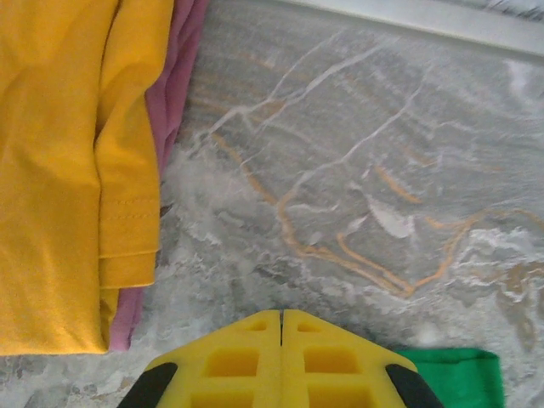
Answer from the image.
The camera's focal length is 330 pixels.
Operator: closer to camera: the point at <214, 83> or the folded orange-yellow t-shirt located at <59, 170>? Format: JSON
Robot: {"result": "folded orange-yellow t-shirt located at <59, 170>"}
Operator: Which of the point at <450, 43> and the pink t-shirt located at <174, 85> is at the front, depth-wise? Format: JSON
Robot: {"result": "pink t-shirt located at <174, 85>"}
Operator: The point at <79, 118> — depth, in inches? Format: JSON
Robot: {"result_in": 5.0}
